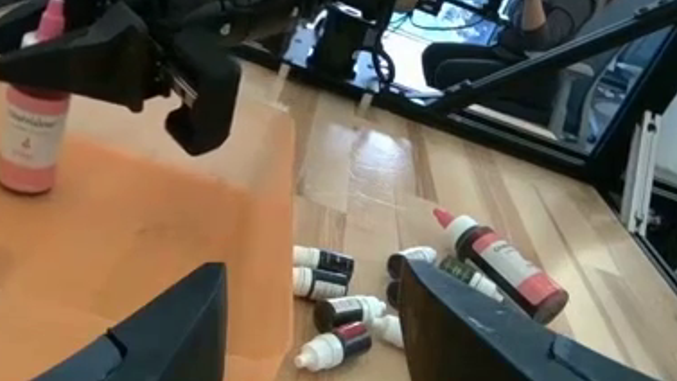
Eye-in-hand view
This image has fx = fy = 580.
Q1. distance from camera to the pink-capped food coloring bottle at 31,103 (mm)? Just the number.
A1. 303

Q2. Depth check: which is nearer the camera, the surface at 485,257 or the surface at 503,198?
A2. surface at 485,257

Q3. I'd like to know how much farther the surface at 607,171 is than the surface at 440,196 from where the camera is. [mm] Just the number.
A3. 188

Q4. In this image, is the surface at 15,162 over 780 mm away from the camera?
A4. No.

